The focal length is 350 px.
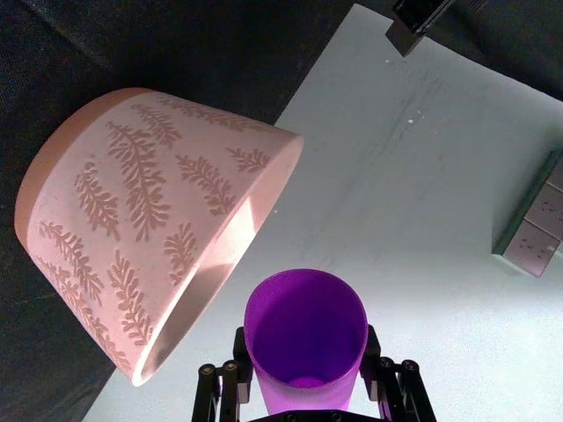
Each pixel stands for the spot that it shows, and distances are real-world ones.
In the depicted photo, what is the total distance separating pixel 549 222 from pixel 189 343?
2.608 feet

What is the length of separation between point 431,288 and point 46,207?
2.443ft

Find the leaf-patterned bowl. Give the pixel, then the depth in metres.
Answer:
[149,220], 0.112 metres

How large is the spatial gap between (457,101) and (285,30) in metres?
0.603

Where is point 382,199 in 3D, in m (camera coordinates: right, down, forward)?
(0.217, -0.027, 0.740)

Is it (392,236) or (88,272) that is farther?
(392,236)

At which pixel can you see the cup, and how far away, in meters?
(306, 334), 0.172 meters

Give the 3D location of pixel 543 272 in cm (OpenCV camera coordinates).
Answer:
(54.3, 12.7, 71.0)

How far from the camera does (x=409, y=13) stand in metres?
0.180

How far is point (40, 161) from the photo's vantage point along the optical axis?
0.128m

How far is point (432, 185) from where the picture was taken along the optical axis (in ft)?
2.425

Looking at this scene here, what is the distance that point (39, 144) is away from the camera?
128 millimetres

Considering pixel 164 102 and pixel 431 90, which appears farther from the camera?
pixel 431 90

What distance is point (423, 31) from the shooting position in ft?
0.606

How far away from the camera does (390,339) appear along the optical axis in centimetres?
72.6

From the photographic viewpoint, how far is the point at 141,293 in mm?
110

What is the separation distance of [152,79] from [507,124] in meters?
0.808

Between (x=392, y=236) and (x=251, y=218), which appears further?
(x=392, y=236)

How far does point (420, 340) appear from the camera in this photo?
724mm
